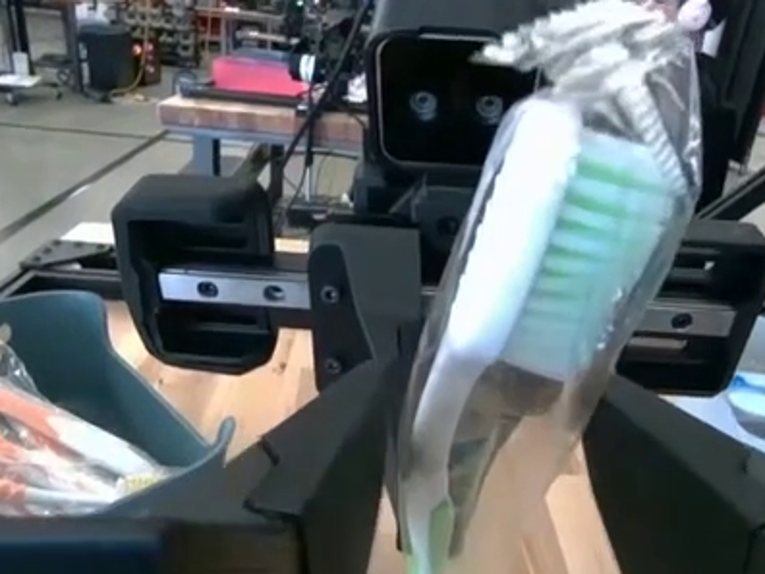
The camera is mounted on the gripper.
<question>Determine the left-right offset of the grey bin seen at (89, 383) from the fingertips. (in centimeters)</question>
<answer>left: 22.1 cm</answer>
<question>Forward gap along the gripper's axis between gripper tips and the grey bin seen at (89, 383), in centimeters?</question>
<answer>24.5 cm</answer>
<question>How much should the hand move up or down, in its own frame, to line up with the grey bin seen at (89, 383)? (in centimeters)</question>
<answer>down: 12.7 cm</answer>
